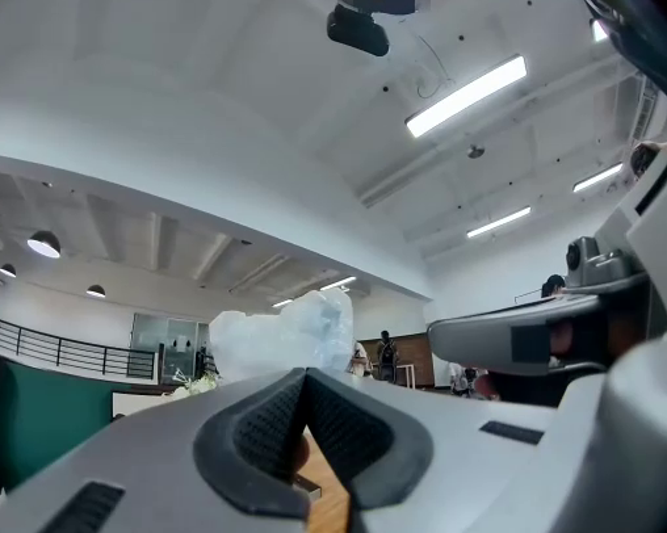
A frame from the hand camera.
| point x=276, y=294 or point x=307, y=326 nearer camera | Point x=307, y=326. |
| viewer distance to point x=382, y=168 | 2.79 m. |
| front-most of point x=399, y=150, point x=179, y=194 | Point x=179, y=194. |
